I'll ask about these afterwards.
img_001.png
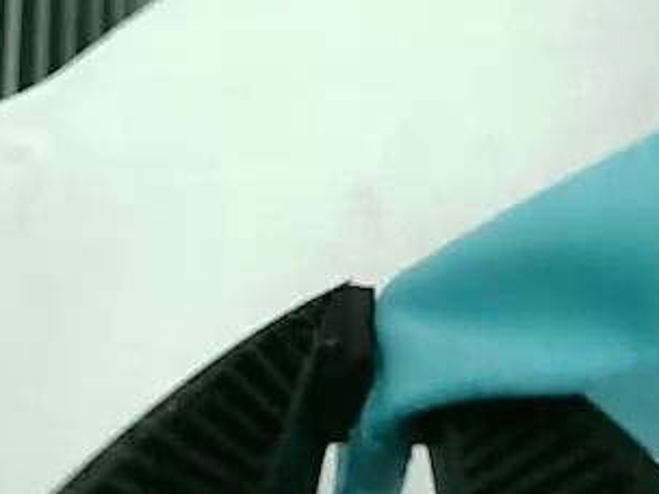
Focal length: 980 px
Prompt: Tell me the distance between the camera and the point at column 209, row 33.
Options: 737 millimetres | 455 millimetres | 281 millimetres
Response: 455 millimetres

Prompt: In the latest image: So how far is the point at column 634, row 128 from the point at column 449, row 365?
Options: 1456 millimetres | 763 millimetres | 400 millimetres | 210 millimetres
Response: 210 millimetres

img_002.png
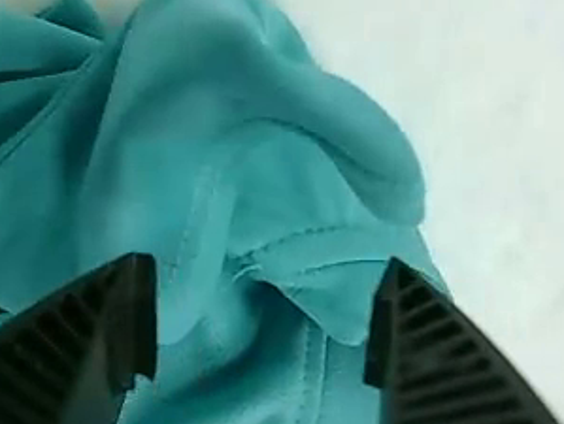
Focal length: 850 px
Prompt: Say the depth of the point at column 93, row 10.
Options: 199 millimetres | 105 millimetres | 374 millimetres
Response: 199 millimetres

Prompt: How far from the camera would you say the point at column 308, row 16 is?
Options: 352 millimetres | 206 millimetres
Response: 206 millimetres

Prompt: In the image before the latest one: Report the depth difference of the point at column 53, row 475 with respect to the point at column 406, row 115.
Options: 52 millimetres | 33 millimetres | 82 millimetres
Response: 82 millimetres

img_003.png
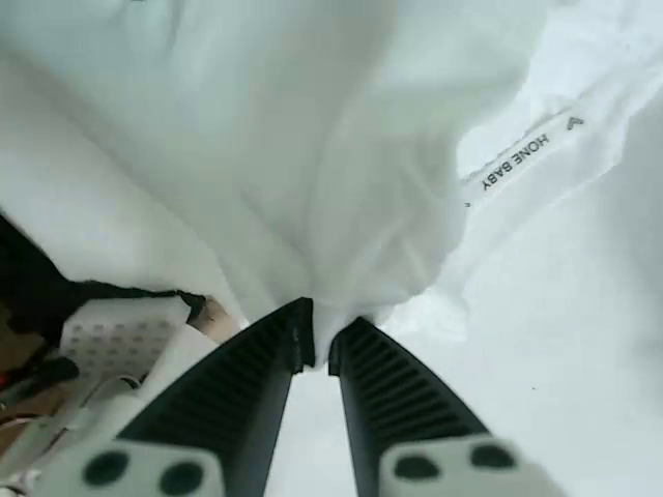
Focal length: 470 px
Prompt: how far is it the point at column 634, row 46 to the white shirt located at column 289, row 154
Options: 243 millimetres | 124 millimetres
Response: 124 millimetres

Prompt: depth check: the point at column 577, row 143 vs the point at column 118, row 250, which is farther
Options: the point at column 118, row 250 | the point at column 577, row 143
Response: the point at column 118, row 250

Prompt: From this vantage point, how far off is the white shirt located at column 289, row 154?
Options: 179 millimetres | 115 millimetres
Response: 179 millimetres

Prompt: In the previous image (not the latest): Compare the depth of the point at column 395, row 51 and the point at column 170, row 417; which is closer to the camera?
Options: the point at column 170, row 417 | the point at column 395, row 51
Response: the point at column 170, row 417

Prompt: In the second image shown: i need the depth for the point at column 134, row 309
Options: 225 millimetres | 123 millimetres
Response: 123 millimetres

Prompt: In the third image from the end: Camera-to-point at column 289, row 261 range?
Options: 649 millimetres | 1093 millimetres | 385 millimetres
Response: 385 millimetres

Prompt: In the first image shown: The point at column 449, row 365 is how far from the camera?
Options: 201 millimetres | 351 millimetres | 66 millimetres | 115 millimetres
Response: 115 millimetres

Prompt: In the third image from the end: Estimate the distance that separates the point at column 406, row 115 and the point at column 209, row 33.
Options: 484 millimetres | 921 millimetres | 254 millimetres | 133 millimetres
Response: 133 millimetres

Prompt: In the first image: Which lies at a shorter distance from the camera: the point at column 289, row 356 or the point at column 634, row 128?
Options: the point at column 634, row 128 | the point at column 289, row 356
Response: the point at column 289, row 356

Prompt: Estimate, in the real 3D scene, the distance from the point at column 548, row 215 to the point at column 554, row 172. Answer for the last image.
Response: 23 millimetres

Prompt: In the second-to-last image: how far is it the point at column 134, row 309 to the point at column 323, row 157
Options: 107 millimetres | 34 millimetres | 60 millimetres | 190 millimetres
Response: 60 millimetres

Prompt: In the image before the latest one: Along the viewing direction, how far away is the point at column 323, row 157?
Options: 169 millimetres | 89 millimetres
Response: 169 millimetres

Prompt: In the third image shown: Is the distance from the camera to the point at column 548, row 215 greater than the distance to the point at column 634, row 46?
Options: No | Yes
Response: Yes

